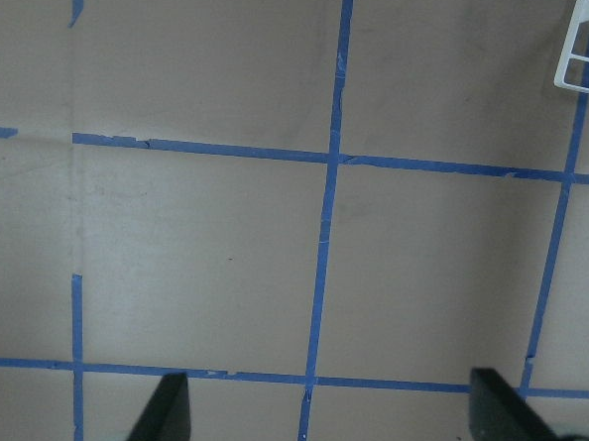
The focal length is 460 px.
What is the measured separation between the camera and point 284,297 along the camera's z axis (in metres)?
0.481

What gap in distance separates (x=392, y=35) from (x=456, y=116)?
0.099 meters

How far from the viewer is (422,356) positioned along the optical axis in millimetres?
501

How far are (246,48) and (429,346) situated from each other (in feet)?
1.178

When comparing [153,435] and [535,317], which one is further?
[535,317]

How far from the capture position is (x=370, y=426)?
0.517m

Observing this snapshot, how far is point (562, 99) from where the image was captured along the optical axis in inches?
17.61

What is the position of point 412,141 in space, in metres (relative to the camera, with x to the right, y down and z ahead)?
(0.115, -0.078, 0.451)

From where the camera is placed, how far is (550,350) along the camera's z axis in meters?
0.505

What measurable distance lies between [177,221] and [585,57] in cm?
42.1

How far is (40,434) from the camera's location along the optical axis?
1.653 ft

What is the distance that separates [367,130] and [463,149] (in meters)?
0.098

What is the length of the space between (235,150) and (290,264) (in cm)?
12.8

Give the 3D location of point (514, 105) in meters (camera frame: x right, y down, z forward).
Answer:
(0.213, -0.112, 0.447)

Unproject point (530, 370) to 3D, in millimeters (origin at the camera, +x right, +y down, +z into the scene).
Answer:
(259, 165, 509)

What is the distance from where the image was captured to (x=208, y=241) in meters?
0.465

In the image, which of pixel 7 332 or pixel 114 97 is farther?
pixel 7 332

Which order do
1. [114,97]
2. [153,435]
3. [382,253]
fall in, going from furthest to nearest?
[382,253]
[114,97]
[153,435]

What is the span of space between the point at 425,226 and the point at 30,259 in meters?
0.401

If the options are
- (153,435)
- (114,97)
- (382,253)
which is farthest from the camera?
(382,253)

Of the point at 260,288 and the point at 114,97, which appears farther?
the point at 260,288

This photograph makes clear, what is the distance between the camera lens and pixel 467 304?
0.490 metres

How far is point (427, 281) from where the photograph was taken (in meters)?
0.483
